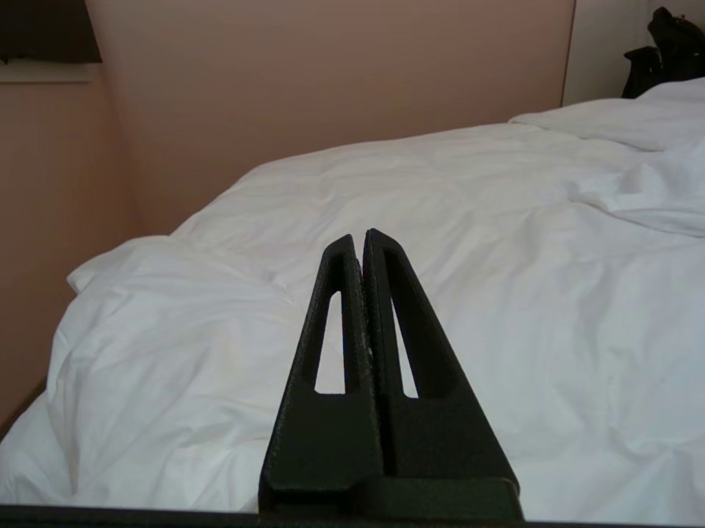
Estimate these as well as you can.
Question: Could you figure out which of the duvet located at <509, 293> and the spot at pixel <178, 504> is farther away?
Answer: The duvet located at <509, 293>

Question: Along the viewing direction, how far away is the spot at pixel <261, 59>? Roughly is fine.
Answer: Roughly 2.4 meters

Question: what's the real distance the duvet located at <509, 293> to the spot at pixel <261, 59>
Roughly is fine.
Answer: Roughly 2.2 meters

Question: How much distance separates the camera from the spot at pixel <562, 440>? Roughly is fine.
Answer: Roughly 0.5 meters

